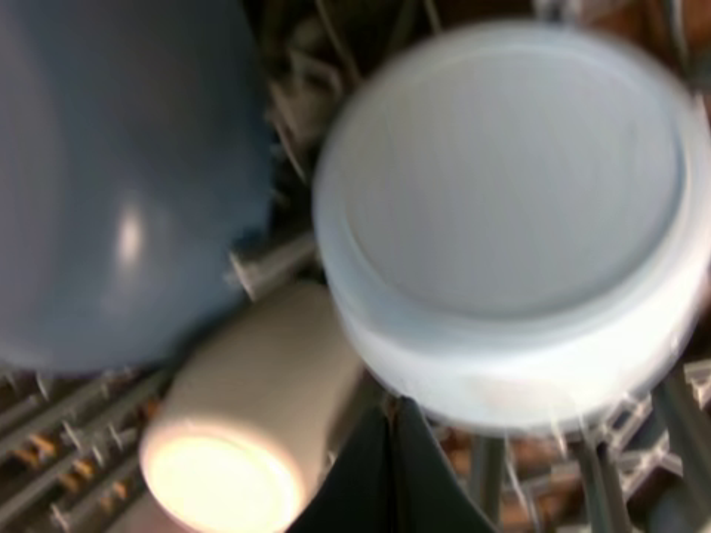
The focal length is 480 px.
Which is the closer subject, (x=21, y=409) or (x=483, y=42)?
(x=483, y=42)

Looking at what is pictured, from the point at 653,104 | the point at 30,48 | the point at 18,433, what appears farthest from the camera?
the point at 18,433

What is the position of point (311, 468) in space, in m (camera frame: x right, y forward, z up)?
(-0.014, 0.157, -0.066)

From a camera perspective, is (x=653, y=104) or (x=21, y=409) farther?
(x=21, y=409)

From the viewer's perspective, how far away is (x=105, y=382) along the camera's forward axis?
297mm

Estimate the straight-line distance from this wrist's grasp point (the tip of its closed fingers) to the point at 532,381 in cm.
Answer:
3.9

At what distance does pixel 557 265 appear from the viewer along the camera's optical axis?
103 mm

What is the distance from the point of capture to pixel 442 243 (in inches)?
4.38

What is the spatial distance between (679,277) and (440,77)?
74mm

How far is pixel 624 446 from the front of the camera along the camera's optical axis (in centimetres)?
21.3

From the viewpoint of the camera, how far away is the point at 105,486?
24.6 centimetres

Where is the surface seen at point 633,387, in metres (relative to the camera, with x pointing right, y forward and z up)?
(0.070, 0.117, -0.031)

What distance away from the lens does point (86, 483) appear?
0.803ft

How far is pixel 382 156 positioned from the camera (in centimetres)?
12.2

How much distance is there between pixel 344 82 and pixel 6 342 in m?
0.159

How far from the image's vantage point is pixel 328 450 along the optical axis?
0.545 ft

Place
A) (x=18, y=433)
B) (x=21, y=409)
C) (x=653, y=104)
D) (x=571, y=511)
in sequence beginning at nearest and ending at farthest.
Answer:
(x=653, y=104), (x=571, y=511), (x=18, y=433), (x=21, y=409)

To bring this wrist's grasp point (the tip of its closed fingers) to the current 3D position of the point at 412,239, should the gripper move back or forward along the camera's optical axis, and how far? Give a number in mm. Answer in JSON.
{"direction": "forward", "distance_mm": 19}

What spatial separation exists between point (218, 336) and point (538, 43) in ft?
0.476

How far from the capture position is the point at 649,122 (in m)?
0.106

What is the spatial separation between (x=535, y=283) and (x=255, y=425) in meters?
0.097

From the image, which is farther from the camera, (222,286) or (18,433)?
(18,433)

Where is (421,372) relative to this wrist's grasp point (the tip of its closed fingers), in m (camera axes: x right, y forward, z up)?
(0.011, 0.020, 0.009)

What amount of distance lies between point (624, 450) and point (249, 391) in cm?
17.4

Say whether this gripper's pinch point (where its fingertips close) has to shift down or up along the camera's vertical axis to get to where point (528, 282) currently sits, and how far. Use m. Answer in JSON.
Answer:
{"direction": "up", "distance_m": 0.031}

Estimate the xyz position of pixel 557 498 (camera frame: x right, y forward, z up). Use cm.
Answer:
(10.2, 23.6, -11.7)

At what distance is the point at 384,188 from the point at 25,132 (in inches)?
4.25
